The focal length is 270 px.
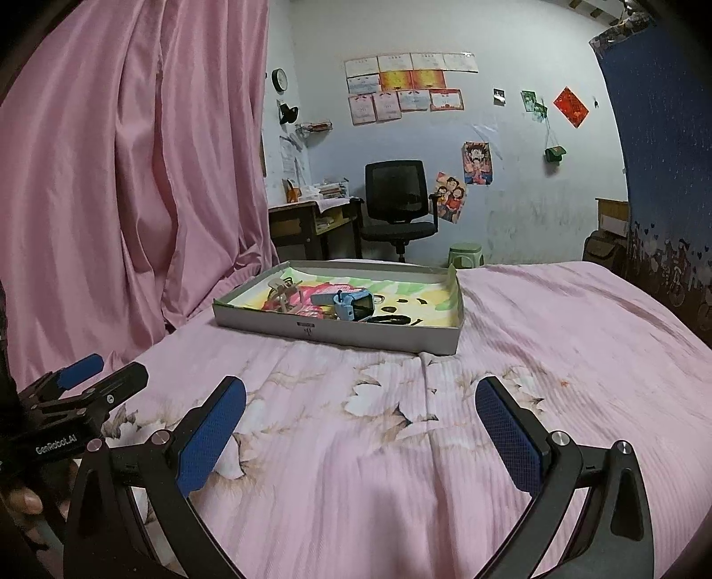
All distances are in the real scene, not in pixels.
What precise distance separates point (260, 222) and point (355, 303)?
2.894 ft

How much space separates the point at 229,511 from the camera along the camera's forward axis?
0.10 m

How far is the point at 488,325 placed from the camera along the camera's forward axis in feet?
1.08

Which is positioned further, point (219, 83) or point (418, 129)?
point (418, 129)

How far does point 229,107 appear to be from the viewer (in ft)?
2.69

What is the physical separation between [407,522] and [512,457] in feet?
0.27

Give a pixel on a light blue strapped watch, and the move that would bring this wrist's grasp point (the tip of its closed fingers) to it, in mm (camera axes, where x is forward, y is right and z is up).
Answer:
[352,304], offset (223, -9, 31)

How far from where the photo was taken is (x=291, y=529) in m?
0.10

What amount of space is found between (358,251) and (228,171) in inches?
56.47

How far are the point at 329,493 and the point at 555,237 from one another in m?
2.57

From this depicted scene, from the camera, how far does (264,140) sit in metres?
1.39

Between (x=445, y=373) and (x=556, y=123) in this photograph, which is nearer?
(x=445, y=373)

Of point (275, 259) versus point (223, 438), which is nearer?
point (223, 438)

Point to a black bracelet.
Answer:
(392, 320)

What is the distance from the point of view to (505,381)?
0.734ft

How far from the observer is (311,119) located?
1936 mm

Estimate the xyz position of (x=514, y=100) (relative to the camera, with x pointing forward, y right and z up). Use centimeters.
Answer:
(155.1, 130.6, 167.1)

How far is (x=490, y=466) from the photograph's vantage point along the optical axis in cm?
14.0

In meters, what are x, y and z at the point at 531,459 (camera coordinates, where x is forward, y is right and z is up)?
(0.057, 0.050, -0.046)
